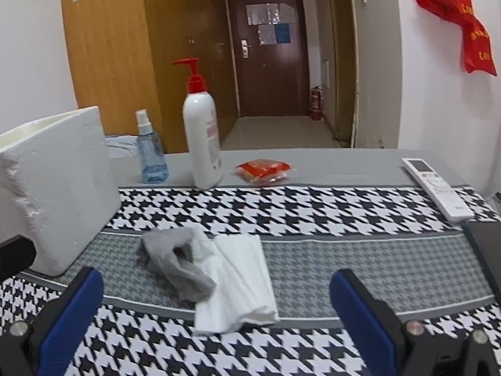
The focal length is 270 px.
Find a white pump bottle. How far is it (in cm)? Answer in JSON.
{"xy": [202, 136], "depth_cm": 38.9}
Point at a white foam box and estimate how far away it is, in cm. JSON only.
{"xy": [46, 181], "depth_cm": 25.7}
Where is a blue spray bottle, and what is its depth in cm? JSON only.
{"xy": [151, 151], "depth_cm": 45.4}
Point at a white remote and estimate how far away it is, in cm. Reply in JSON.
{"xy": [438, 188], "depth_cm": 30.3}
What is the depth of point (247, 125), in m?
3.45
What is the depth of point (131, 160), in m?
0.60
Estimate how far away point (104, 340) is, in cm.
20.1
